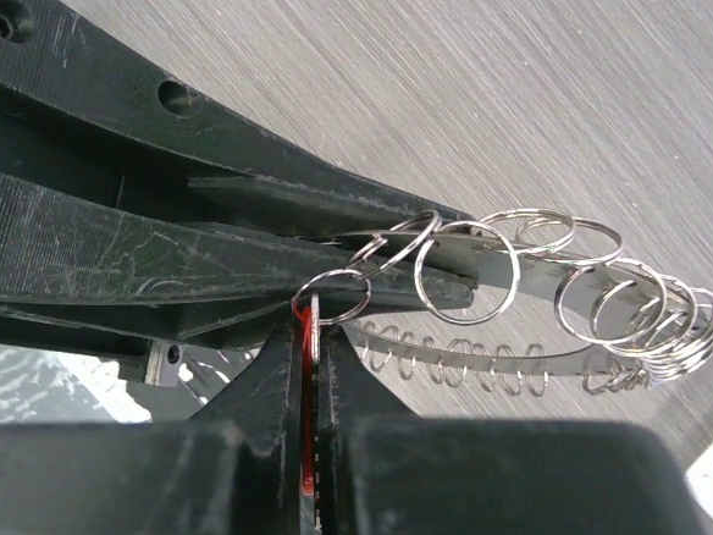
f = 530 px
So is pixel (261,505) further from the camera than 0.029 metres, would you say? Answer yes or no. yes
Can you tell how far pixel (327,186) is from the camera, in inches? 4.9 inches
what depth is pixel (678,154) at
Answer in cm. 53.4 centimetres
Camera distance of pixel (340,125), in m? 0.488 metres
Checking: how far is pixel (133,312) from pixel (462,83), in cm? 44.7 centimetres
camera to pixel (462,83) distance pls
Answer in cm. 50.3 centimetres
